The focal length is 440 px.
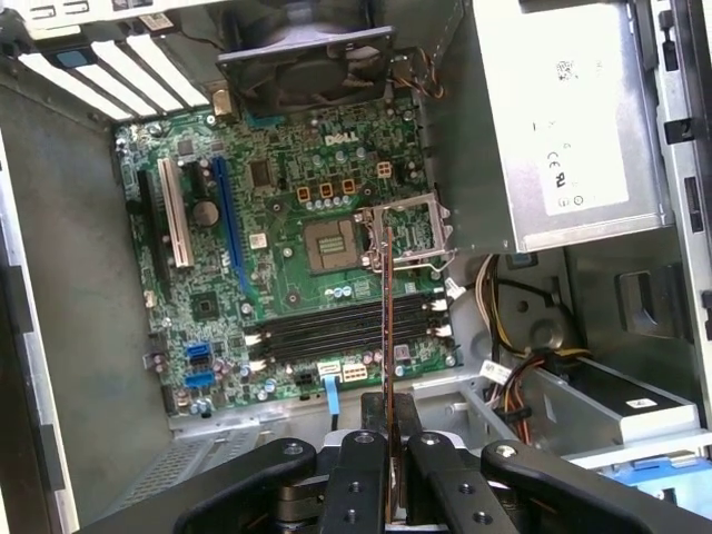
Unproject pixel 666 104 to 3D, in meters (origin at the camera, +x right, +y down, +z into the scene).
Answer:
(0.149, -0.081, 0.209)

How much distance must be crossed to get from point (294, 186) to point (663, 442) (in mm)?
291

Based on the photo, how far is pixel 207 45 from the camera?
0.25m

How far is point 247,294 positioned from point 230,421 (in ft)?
0.36

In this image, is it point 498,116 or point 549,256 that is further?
point 549,256

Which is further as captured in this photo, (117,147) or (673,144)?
(117,147)

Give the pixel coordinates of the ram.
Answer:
(387, 317)

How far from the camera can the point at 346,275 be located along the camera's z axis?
0.36 metres

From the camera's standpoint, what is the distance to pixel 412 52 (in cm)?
29.2

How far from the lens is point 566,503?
91mm

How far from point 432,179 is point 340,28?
6.67 inches

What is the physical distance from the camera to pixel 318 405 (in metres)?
0.38

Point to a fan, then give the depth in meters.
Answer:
(306, 55), 0.231 meters

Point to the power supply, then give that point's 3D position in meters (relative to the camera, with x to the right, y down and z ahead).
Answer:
(580, 111), at (0.111, -0.080, 0.217)

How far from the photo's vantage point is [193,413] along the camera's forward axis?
0.36 m

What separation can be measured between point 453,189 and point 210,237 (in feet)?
0.64

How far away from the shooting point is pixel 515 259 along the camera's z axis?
1.215 ft

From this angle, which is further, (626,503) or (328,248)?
(328,248)

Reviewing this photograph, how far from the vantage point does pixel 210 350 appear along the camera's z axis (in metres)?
0.36

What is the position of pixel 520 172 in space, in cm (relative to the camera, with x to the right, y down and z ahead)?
(8.1, -4.9, 21.8)
